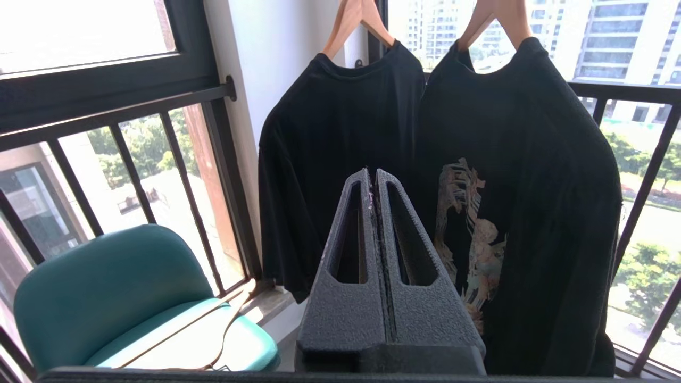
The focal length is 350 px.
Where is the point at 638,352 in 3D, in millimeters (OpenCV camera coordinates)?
(892, 476, 1013)

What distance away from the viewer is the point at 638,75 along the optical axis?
2.902 feet

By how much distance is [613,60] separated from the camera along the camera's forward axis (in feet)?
2.985

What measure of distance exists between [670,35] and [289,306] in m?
1.567

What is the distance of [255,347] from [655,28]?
1.283m

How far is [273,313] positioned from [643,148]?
56.18 inches

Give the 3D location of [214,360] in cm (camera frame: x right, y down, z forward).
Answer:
(-30.9, 41.4, 84.7)

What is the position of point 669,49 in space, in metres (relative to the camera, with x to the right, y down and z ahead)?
(0.826, -0.359, 0.855)

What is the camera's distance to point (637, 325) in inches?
40.15

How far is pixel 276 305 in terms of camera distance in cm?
155.4

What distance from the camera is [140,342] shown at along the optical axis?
92.8 cm

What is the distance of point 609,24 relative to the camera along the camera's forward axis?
2.916ft

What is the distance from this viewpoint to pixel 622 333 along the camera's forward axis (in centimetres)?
105.7

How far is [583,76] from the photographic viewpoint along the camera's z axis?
0.984 m

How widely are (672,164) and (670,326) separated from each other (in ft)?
1.495

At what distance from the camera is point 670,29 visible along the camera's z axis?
843 mm
